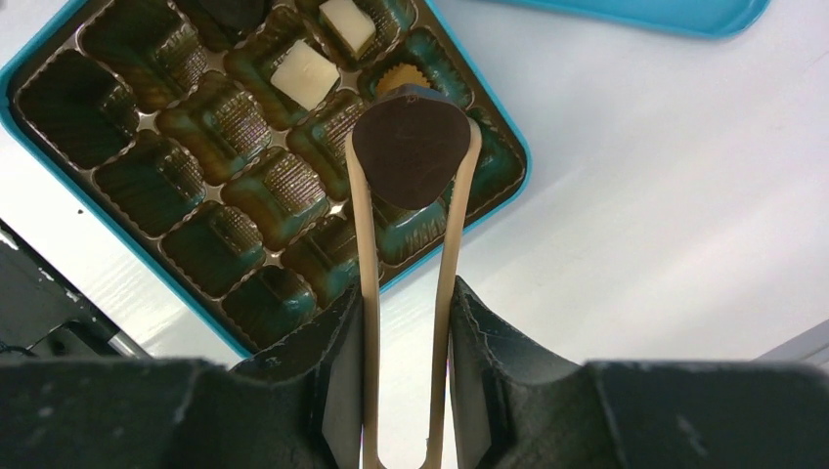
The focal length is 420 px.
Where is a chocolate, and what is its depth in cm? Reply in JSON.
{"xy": [413, 134], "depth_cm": 11.2}
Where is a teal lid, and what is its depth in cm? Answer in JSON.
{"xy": [706, 19], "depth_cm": 23.1}
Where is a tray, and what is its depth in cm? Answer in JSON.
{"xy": [145, 107], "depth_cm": 19.8}
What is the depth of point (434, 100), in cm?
10.7
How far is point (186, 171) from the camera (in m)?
0.212
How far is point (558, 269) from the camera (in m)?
0.278
